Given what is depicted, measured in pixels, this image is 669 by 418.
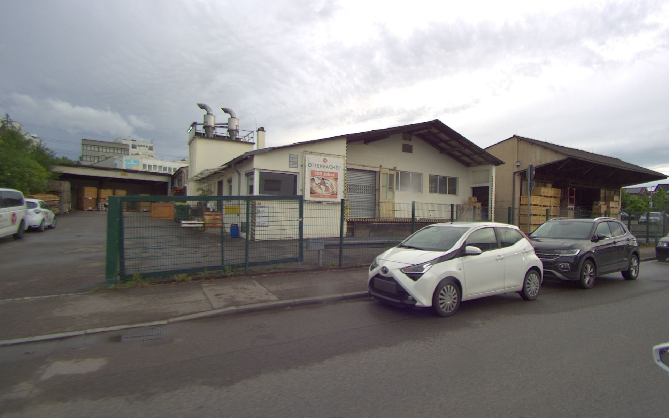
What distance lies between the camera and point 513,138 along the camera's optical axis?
26.7 m

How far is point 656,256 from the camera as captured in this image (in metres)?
13.8

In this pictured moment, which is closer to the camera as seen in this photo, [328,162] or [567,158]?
[328,162]

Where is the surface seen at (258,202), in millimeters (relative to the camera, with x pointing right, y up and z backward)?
(-3508, 365, -15190)

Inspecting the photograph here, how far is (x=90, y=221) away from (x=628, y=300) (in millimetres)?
25936

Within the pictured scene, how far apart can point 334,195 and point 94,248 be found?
32.7 feet

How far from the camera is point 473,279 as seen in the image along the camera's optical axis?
5.79 metres

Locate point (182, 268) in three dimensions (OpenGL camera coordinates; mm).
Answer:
(-3258, -1158, -7249)

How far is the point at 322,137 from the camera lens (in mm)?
16481

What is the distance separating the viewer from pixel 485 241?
6.38m

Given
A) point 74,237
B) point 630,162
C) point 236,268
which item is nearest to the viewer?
point 236,268

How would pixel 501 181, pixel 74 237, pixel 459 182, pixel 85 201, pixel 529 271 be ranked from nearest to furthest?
pixel 529 271 < pixel 74 237 < pixel 459 182 < pixel 501 181 < pixel 85 201

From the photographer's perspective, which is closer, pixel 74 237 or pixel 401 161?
pixel 74 237

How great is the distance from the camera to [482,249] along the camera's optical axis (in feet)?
19.6

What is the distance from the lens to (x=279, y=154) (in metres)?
15.7

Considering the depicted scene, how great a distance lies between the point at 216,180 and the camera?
21441 millimetres

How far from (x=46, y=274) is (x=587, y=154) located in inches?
1306

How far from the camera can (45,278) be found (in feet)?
22.0

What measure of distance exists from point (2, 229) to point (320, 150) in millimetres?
12486

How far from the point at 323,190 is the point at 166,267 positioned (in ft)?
33.7

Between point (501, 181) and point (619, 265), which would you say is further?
point (501, 181)

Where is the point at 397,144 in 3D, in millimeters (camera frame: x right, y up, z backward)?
(3908, 4126, -22045)

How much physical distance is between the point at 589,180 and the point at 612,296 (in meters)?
32.3
